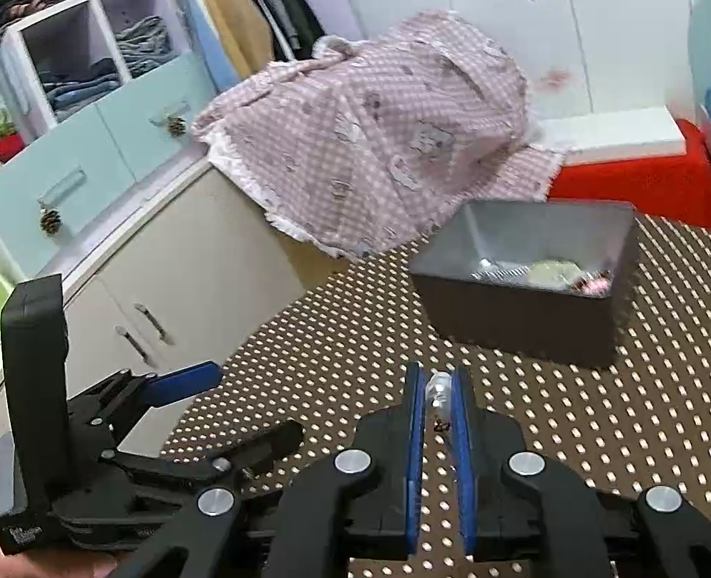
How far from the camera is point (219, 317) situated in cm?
109.9

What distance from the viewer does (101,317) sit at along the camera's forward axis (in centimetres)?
82.8

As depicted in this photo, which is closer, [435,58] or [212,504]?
[212,504]

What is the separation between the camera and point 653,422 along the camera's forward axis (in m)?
0.20

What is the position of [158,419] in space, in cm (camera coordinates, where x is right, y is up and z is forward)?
(-46.9, -30.2, 92.9)

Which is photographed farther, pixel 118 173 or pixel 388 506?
pixel 118 173

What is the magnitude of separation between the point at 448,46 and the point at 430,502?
1158mm

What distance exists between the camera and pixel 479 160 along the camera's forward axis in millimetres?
1131

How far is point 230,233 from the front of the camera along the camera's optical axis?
1129 mm

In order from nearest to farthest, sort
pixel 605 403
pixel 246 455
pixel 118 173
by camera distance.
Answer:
pixel 246 455
pixel 605 403
pixel 118 173

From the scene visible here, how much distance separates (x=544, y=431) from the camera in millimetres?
237

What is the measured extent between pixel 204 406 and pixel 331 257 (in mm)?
832

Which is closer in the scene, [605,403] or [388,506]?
[388,506]

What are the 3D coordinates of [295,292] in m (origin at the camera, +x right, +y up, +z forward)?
(-0.182, -0.012, 1.334)

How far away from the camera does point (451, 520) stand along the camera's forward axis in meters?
0.22

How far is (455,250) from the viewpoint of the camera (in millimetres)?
344

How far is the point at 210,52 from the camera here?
1082mm

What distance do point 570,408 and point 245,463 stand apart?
0.19m

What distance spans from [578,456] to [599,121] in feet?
4.43

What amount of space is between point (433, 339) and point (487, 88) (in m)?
0.98

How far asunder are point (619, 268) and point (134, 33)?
129.9cm

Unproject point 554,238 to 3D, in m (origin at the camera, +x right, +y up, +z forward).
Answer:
(0.153, 0.039, 0.315)

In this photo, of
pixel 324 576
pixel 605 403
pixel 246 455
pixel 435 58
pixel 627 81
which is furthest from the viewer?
pixel 627 81
